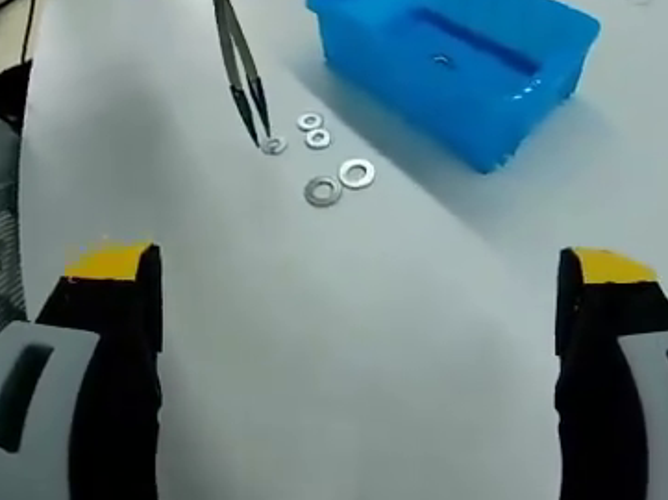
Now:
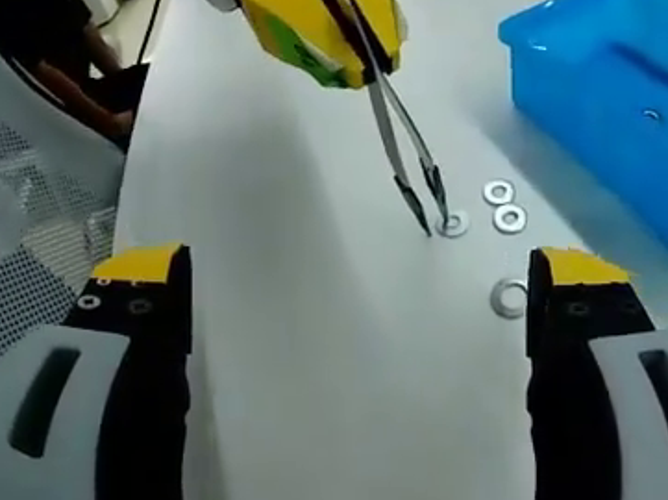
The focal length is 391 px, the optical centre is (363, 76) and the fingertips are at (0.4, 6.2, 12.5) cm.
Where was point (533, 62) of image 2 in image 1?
[338, 24]
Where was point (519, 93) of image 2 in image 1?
[328, 50]
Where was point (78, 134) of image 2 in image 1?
out of view
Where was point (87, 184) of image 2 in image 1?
out of view
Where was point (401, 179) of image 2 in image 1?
[236, 87]
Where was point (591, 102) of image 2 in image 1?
[387, 51]
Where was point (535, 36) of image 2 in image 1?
[341, 4]
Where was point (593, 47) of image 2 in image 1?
[395, 11]
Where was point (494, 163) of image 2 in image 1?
[306, 101]
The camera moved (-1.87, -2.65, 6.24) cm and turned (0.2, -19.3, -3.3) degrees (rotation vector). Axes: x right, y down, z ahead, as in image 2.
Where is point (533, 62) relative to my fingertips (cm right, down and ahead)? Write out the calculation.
Match in image 1: (338, 24)
Lens distortion: too large to triangulate
Depth: about 17.9 cm
Right of the camera: about 8.4 cm
Down from the camera: about -0.7 cm
From the fingertips = (right, down, depth) - fingertips = (8.4, -0.7, 17.9) - (0.4, 6.2, 12.5) = (8.0, -6.9, 5.4) cm
Is that point where the fingertips would close? no
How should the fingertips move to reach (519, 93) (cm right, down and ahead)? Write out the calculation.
Match in image 1: (328, 50)
Lens distortion: too large to triangulate
Depth: about 20.7 cm
Right of the camera: about 8.7 cm
Down from the camera: about 1.0 cm
From the fingertips = (right, down, depth) - fingertips = (8.7, 1.0, 20.7) - (0.4, 6.2, 12.5) = (8.3, -5.2, 8.2) cm
Is that point where the fingertips would close? no
